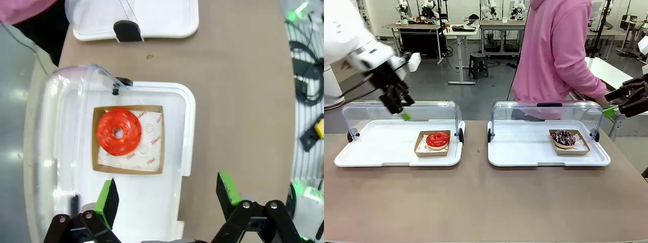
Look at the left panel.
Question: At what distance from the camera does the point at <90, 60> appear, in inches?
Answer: Depth: 15.8 inches.

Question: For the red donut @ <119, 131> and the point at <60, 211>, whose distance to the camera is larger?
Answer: I think the red donut @ <119, 131>.

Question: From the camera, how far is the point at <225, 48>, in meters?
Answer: 0.376 meters.

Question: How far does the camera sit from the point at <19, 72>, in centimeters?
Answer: It's about 130.3 centimeters away.

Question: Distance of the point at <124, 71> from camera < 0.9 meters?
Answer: Yes.

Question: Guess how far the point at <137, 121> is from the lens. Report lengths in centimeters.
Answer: Roughly 35.0 centimeters.

